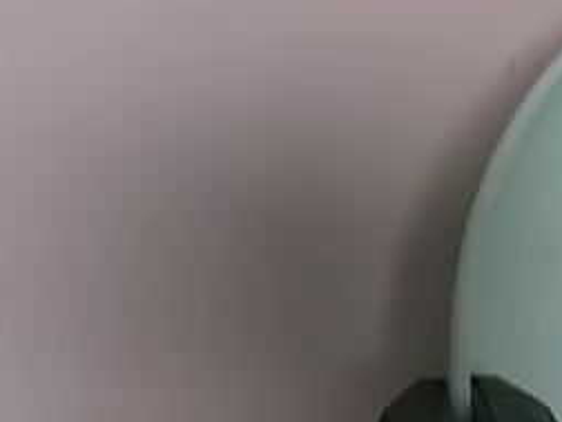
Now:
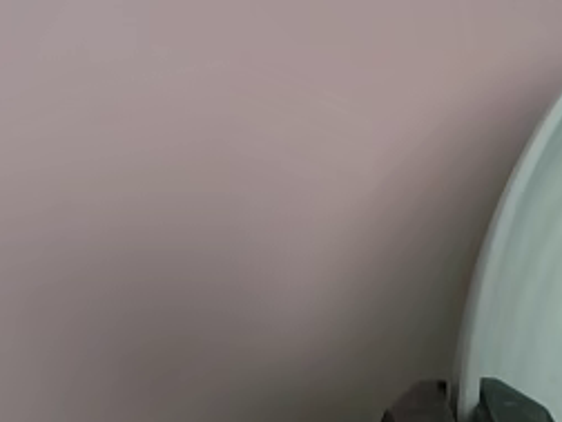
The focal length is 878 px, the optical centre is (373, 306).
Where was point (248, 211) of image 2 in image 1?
[383, 247]
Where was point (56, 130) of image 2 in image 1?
[120, 194]
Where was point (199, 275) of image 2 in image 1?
[340, 349]
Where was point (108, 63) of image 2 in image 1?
[162, 88]
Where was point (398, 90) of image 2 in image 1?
[543, 31]
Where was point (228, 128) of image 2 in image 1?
[333, 139]
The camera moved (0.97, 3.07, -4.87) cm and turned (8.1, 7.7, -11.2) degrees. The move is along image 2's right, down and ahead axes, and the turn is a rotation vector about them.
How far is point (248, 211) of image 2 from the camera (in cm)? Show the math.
In image 1: (383, 247)
Lens distortion: small
With the camera's turn undone = (383, 247) rotated by (-8.1, -7.7, 11.2) degrees = (264, 362)
Parallax in y = 362 - 211 = 151 px
Pixels from centre = 362 - 306 = 56 px
Depth = (focal length * move down - pixels from centre * move ahead) / parallax = (878 * 3.07 - 56 * (-4.87)) / 151 = (2695.46 - (-272.72)) / 151 = 2968.18 / 151 = 19.7 cm
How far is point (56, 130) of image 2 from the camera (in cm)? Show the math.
In image 1: (120, 194)
Lens distortion: small
With the camera's turn undone = (120, 194) rotated by (-8.1, -7.7, 11.2) degrees = (7, 255)
Parallax in y = 255 - 130 = 125 px
Pixels from centre = 255 - 306 = -51 px
Depth = (focal length * move down - pixels from centre * move ahead) / parallax = (878 * 3.07 - (-51) * (-4.87)) / 125 = (2695.46 - 248.37) / 125 = 2447.09 / 125 = 19.6 cm
